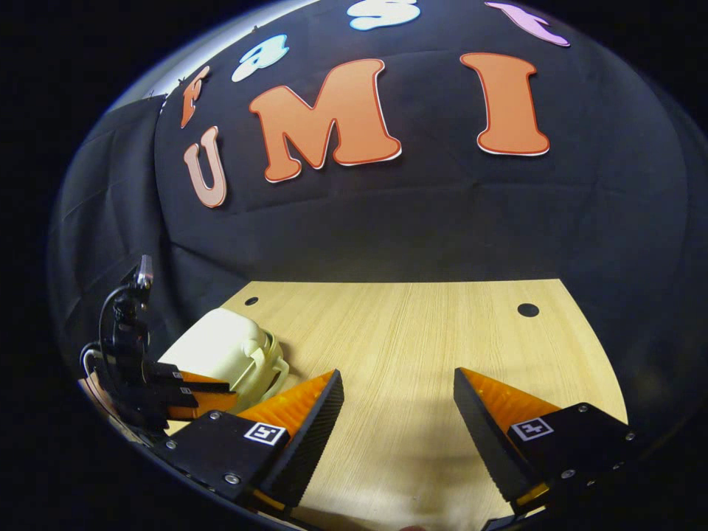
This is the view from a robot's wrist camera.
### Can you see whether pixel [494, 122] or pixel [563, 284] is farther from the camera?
pixel [563, 284]

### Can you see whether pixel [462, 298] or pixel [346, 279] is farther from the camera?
pixel [346, 279]

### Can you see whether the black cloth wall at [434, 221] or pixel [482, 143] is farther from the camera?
the black cloth wall at [434, 221]

